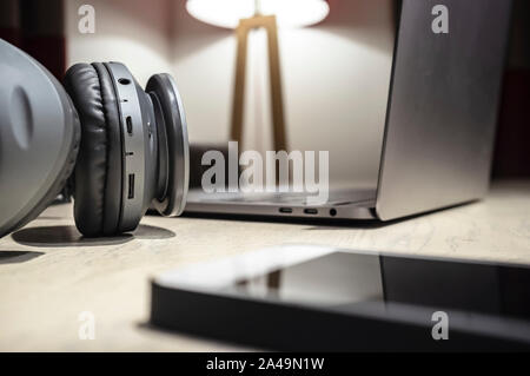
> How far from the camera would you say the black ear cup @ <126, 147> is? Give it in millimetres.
366 millimetres
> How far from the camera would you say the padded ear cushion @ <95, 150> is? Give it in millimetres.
364 millimetres
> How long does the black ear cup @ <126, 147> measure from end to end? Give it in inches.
3.0 inches
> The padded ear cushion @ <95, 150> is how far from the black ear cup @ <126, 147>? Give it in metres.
0.013 metres
